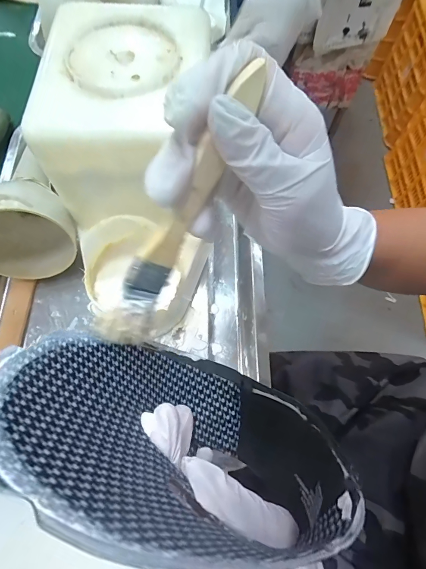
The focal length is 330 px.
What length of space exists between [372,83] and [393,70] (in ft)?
0.723

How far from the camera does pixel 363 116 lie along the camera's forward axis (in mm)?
1310

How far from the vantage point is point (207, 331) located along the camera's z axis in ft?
1.087

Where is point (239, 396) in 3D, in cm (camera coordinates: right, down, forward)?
(1.8, 7.7, 22.7)

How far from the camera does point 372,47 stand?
846mm

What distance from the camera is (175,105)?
0.432 ft

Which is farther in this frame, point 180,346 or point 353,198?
point 353,198

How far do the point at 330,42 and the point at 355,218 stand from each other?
0.872 meters

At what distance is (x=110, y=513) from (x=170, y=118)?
14.1 centimetres

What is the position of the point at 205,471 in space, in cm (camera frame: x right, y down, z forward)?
(-0.4, 10.0, 17.7)

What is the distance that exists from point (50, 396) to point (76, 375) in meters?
0.021

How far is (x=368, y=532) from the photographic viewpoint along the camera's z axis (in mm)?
302

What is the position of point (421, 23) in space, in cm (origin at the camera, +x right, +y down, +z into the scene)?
(64.4, -80.4, 102.0)

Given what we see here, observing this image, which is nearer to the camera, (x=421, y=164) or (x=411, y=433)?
(x=411, y=433)

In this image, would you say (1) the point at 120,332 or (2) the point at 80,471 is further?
(1) the point at 120,332

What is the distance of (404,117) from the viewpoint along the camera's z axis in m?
1.194

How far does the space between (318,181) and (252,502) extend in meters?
0.169

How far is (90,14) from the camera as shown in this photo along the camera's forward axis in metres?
0.259

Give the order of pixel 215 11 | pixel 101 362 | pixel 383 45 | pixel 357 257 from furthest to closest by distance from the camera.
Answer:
pixel 383 45 → pixel 215 11 → pixel 357 257 → pixel 101 362

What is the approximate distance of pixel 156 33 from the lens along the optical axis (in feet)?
0.839

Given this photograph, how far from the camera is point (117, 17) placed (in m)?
0.262

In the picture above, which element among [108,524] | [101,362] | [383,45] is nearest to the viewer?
[108,524]
